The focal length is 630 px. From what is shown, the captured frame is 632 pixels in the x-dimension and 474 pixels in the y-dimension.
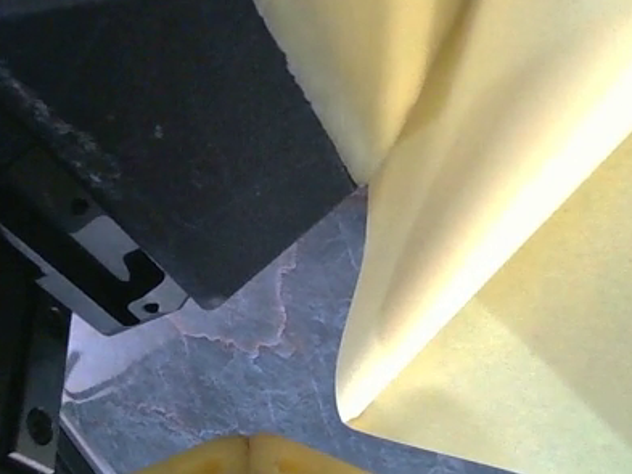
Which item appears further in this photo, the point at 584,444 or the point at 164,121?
the point at 584,444

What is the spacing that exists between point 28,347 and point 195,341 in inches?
4.15

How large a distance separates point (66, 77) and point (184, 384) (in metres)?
0.161

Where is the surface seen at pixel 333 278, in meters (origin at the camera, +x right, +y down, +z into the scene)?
(0.004, 0.009, 0.138)

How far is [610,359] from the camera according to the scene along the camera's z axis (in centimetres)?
9.4

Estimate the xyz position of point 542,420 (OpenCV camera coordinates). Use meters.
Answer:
(0.036, 0.030, 0.106)

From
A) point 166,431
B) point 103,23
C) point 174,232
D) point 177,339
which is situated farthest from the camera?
point 166,431

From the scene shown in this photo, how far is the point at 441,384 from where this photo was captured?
118 millimetres

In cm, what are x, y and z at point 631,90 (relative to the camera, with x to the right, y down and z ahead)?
(3.4, -1.6, 7.2)

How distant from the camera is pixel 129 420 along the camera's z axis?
27.2 centimetres

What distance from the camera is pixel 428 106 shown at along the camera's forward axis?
9.4cm

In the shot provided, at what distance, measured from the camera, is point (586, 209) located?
3.61 inches

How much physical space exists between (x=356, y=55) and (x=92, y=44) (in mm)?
33

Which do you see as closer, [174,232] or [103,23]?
[103,23]

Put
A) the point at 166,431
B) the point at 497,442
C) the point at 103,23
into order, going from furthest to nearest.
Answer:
the point at 166,431 → the point at 497,442 → the point at 103,23

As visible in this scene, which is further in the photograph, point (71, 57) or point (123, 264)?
point (123, 264)

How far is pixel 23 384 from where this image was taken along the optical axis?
0.094 m

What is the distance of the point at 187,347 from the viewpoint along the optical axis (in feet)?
0.676

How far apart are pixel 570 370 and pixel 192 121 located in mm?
68

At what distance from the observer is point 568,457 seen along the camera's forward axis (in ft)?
0.340

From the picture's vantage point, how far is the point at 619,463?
97 millimetres

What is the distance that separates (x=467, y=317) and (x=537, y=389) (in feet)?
0.052

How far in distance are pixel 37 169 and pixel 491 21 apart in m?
0.067
